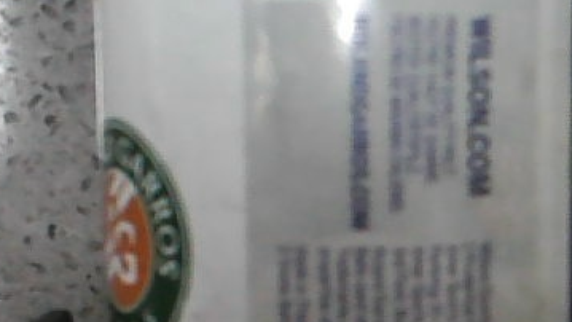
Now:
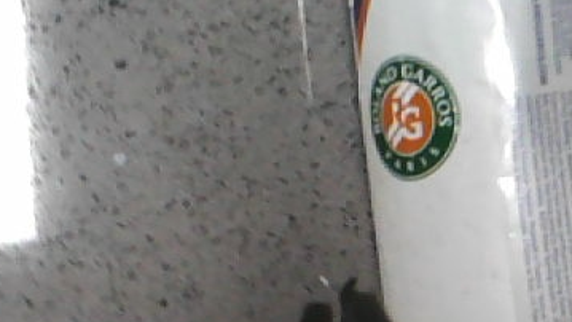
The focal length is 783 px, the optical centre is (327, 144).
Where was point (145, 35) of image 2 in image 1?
out of view
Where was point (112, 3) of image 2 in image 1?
out of view
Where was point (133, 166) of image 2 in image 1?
out of view
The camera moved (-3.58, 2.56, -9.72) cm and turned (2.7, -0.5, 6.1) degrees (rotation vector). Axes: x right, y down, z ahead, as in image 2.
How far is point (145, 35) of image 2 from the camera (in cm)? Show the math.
Same point in image 1: out of view, so can't triangulate
Depth: about 23.0 cm
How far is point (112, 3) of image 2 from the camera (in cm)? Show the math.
Same point in image 1: out of view, so can't triangulate
Depth: about 22.8 cm
